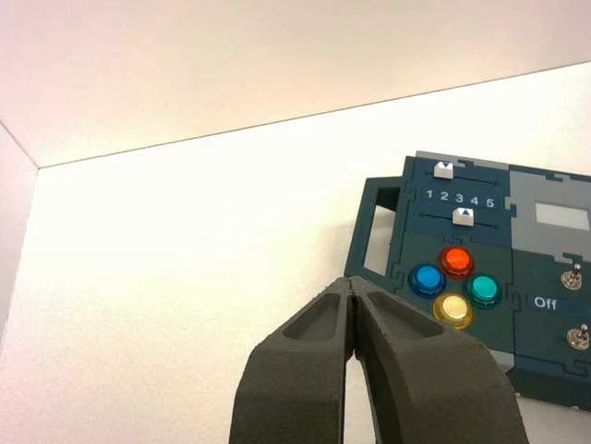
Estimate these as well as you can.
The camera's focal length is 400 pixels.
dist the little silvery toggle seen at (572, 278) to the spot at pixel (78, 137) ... 24.0in
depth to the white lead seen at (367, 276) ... White lead not found
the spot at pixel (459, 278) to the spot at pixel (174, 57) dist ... 16.4in
